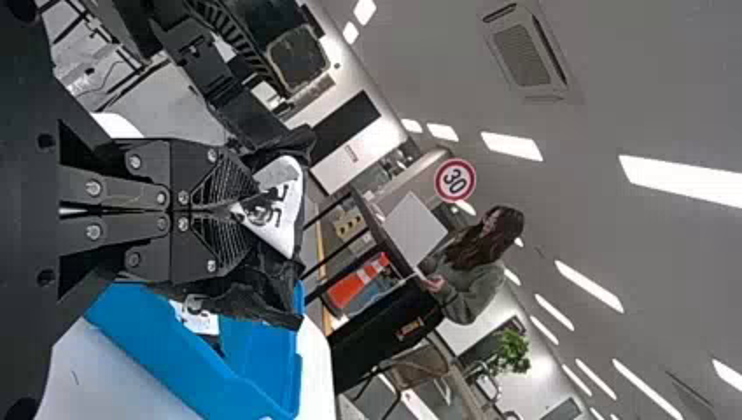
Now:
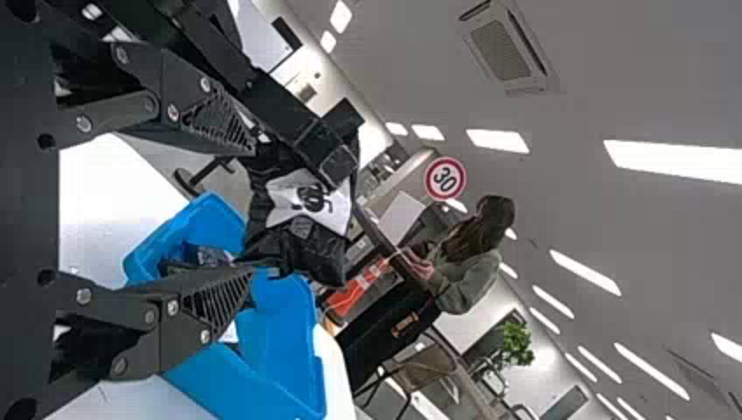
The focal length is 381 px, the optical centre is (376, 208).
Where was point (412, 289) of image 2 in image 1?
[411, 289]
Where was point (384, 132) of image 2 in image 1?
[398, 127]
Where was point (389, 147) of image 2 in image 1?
[402, 143]
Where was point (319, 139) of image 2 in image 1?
moved
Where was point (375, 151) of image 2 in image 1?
[388, 146]
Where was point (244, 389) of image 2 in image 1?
[215, 387]
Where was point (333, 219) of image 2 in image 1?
moved
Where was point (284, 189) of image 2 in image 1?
moved
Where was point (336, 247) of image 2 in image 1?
moved
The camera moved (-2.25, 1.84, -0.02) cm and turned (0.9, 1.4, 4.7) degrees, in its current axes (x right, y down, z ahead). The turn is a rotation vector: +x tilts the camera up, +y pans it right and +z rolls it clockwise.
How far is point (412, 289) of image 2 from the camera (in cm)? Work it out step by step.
Match in image 1: (411, 289)
Lens distortion: small
Corrected for the turn = (411, 289) rotated by (-0.9, -1.4, -4.7) degrees = (409, 292)
Parallax in x = 409 − 412 = -3 px, too small to triangulate
Depth by eye ≈ 194.4 cm
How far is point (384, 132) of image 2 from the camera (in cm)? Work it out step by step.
Match in image 1: (398, 127)
Lens distortion: small
Corrected for the turn = (398, 127) rotated by (-0.9, -1.4, -4.7) degrees = (382, 132)
Parallax in x = 382 − 384 = -2 px, too small to triangulate
Depth by eye ≈ 722.9 cm
